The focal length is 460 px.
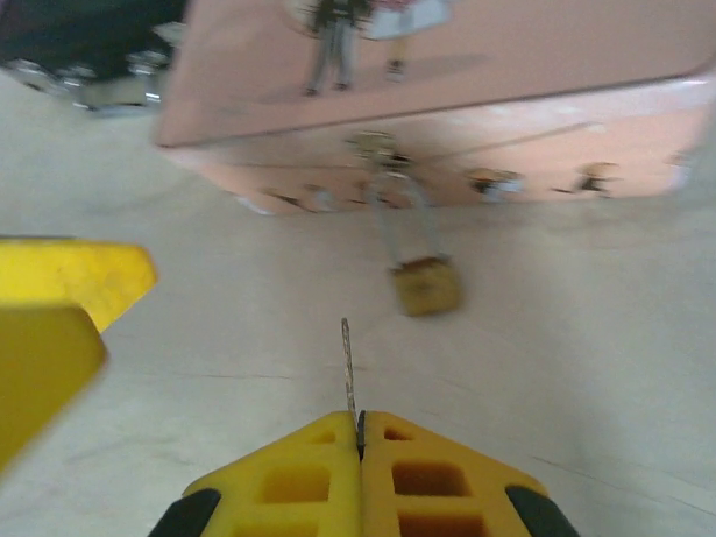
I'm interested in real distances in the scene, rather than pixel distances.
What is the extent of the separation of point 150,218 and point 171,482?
0.190 metres

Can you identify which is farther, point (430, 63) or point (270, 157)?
point (270, 157)

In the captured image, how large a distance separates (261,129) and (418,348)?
5.10 inches

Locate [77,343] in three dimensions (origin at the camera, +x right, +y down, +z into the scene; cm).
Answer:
(-5.2, 1.4, 8.4)

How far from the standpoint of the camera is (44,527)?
30.1 centimetres

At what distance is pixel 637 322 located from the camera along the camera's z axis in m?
0.196

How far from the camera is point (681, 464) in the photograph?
0.176 meters

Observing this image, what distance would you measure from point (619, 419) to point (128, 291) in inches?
7.87

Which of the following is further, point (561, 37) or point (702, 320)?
point (702, 320)

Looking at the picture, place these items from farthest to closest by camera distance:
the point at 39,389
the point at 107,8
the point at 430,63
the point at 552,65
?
1. the point at 107,8
2. the point at 430,63
3. the point at 552,65
4. the point at 39,389

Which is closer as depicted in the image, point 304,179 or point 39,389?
point 39,389

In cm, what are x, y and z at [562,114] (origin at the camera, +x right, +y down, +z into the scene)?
(7.0, -5.2, 15.6)

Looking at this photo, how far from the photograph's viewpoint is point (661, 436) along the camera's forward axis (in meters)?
0.181

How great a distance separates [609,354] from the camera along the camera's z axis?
197 millimetres

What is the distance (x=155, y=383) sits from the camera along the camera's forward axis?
0.297m

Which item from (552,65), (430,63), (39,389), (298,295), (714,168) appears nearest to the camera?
(39,389)

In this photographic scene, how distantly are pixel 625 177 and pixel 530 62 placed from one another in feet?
0.235

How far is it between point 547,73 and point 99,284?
6.72 inches

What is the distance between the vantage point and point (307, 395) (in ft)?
0.820

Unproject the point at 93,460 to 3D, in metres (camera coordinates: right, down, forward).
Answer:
(-0.176, 0.128, 0.301)

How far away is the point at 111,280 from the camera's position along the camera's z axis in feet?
0.527

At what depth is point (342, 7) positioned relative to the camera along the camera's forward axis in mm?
204

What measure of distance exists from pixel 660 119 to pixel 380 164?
10.5cm
